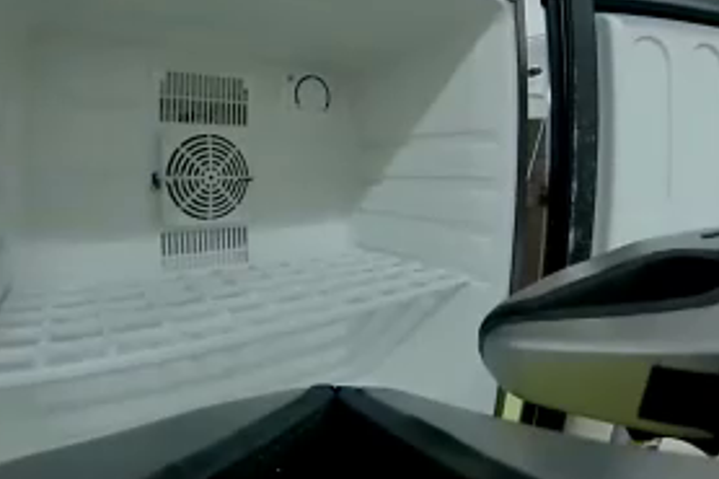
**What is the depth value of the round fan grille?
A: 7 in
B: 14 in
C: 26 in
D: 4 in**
B: 14 in

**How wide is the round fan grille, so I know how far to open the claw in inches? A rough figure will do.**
3 in

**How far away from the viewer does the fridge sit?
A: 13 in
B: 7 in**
A: 13 in

